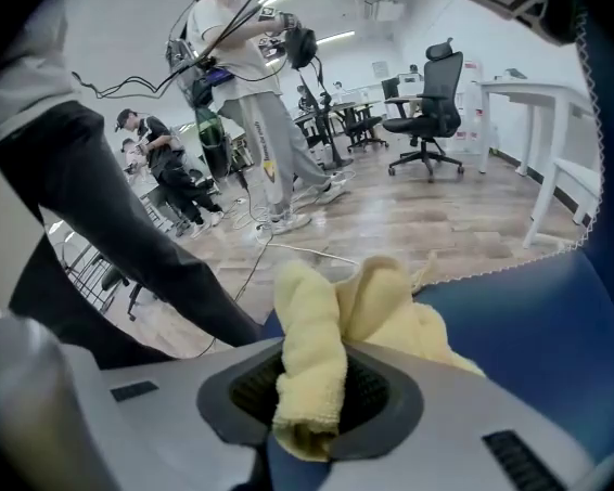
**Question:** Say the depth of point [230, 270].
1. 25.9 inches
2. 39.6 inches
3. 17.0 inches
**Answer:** 2. 39.6 inches

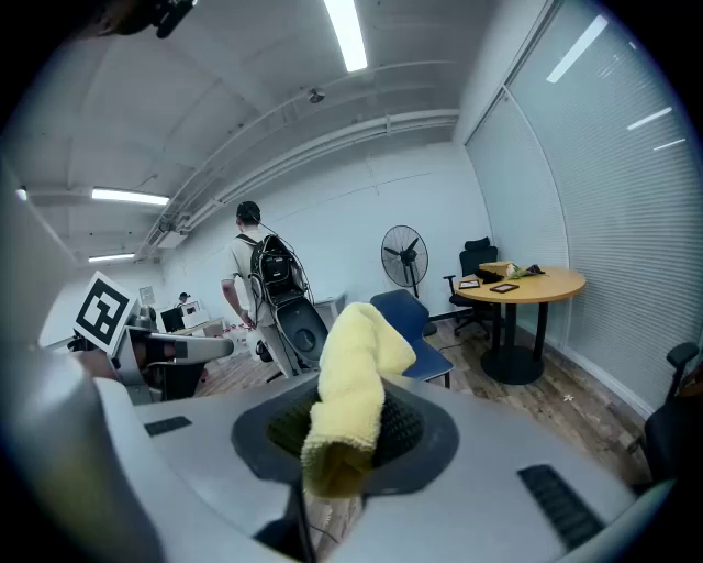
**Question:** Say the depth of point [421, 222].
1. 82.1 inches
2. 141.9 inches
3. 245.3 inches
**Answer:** 1. 82.1 inches

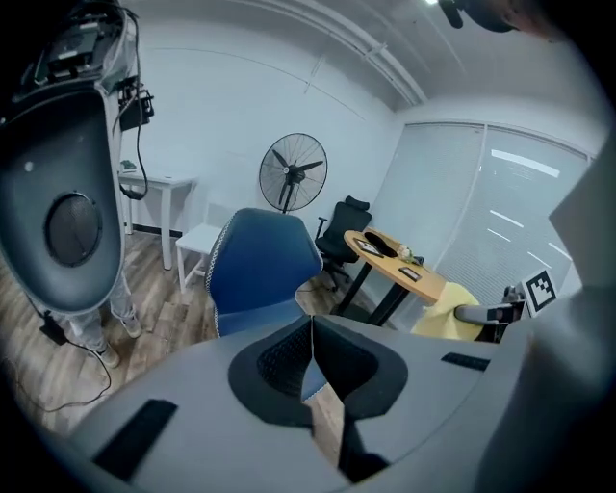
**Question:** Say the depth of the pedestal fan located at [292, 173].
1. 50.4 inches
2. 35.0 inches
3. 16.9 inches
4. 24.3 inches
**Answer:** 1. 50.4 inches

